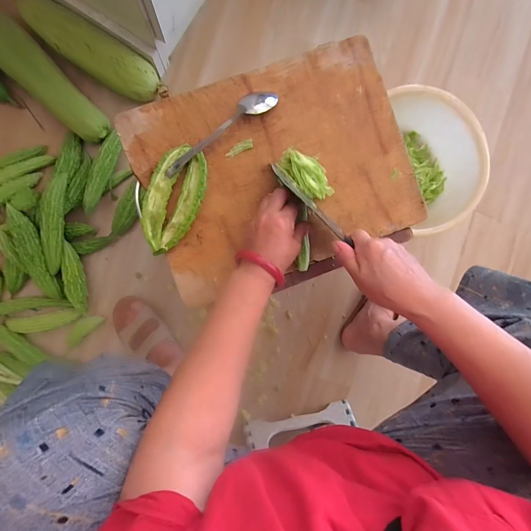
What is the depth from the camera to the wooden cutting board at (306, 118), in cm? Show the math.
Edges: (139, 182), (389, 98)
Actual size parallel to the image plane ≈ 38.7 cm
Apparent size = sqrt((389 - 139)^2 + (182 - 98)^2) = 264 px
Focal length ≈ 310 px
Depth = focal length * actual size / apparent size = 310 * 38.7 / 264 = 45.4 cm
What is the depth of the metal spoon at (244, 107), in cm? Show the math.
Edges: (166, 171), (277, 94)
Actual size parallel to the image plane ≈ 18.9 cm
Apparent size = sqrt((277 - 166)^2 + (171 - 94)^2) = 135 px
Depth = focal length * actual size / apparent size = 310 * 18.9 / 135 = 43.4 cm
